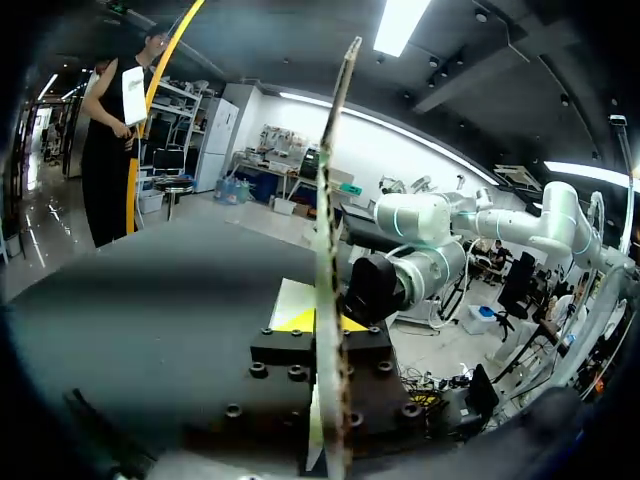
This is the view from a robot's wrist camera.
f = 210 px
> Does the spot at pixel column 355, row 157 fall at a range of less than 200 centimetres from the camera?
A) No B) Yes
A
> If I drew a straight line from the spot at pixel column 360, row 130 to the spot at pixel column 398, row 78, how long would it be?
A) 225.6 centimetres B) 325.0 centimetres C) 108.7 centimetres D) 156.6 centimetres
D
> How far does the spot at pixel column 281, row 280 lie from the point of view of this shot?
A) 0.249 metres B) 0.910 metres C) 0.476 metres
C
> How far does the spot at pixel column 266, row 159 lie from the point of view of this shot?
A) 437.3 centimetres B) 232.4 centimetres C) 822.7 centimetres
A
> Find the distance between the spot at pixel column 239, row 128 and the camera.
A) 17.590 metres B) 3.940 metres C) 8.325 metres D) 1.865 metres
B
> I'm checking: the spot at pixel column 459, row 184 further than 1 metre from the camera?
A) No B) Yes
B
